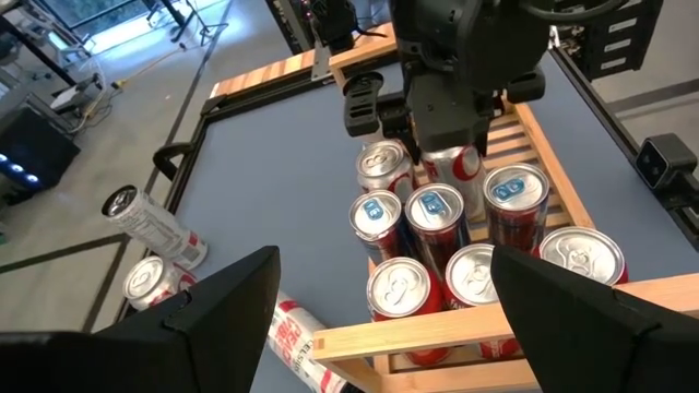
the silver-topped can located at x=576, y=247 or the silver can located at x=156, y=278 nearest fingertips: silver-topped can
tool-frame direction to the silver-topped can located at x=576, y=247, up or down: down
